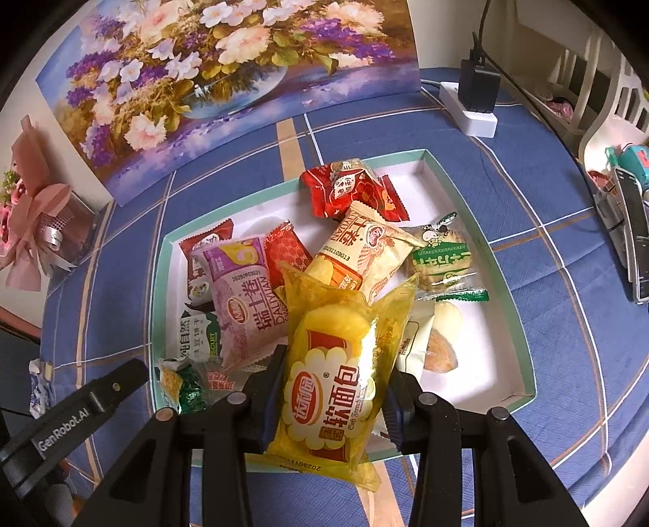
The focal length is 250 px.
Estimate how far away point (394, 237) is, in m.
0.155
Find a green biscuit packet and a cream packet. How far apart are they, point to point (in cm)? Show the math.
Green biscuit packet: pixel (444, 264), depth ≈ 16.0 cm
Cream packet: pixel (365, 247), depth ≈ 15.1 cm
Gap in the image plane ≈ 5.9 cm
Depth gap = 16.0 − 15.1 = 0.9 cm
Total distance = √(gap in the image plane² + depth gap²) = √(5.9² + 0.9²) = 6.0 cm
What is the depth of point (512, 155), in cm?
20.9
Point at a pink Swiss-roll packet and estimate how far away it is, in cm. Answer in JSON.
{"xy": [248, 292], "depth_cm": 15.3}
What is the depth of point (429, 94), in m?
0.278
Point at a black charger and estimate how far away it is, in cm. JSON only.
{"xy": [475, 97], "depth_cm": 19.2}
